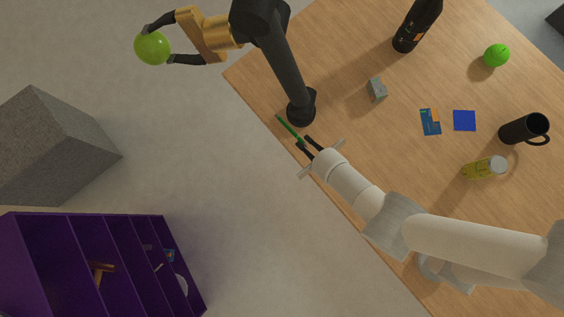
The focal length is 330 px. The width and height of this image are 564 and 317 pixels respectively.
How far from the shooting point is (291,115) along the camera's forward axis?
92.5 cm

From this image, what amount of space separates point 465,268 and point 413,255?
0.283 metres

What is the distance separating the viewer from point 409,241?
0.486 m

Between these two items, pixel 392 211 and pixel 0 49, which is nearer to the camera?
pixel 392 211

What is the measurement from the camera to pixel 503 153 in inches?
38.74

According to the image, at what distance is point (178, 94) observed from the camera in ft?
6.532

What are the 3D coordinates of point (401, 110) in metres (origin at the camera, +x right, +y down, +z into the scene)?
(0.370, -0.149, 1.012)

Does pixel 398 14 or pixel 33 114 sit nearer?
pixel 398 14

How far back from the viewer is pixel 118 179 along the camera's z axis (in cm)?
190.1

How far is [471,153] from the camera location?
0.985 metres

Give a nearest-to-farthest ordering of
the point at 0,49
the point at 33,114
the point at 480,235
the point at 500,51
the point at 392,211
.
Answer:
the point at 480,235 → the point at 392,211 → the point at 500,51 → the point at 33,114 → the point at 0,49

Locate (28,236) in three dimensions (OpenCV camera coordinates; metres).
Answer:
(-0.796, 0.243, 1.021)

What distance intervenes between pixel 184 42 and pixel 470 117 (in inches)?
67.03

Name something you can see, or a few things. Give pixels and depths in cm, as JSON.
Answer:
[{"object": "card", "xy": [430, 121], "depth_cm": 100.3}, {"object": "box", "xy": [376, 89], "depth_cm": 96.9}, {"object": "mug", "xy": [521, 131], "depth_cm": 90.1}, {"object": "pen", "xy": [291, 130], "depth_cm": 71.1}]

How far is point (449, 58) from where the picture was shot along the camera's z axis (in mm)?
1040

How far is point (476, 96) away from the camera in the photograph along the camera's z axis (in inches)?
40.04

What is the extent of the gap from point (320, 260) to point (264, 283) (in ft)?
1.098

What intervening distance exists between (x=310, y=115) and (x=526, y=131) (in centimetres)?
59.0
